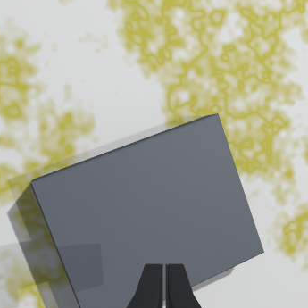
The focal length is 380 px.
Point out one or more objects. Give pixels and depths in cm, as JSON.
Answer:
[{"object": "box", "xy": [148, 213], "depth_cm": 19.5}]

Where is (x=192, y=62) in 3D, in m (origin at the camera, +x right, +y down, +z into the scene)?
(0.022, -0.052, 0.220)

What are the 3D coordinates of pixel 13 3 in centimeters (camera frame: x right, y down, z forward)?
(-7.1, -7.7, 19.8)

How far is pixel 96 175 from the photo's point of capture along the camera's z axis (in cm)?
18.9

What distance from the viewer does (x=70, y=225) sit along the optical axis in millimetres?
187

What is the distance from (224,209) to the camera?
0.20 meters

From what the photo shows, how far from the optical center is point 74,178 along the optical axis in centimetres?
18.7

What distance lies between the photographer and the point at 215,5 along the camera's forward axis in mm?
222

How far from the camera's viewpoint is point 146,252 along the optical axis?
19.6 centimetres

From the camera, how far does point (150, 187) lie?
0.20 metres

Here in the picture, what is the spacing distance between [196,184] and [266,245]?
7.0cm

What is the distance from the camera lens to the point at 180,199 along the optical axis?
199 mm
